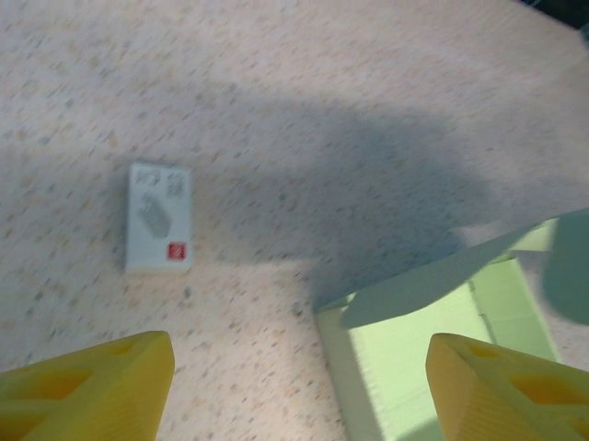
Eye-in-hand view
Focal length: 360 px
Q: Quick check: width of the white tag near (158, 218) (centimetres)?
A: ~2.9 centimeters.
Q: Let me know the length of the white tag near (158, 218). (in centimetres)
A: ~5.5 centimeters.
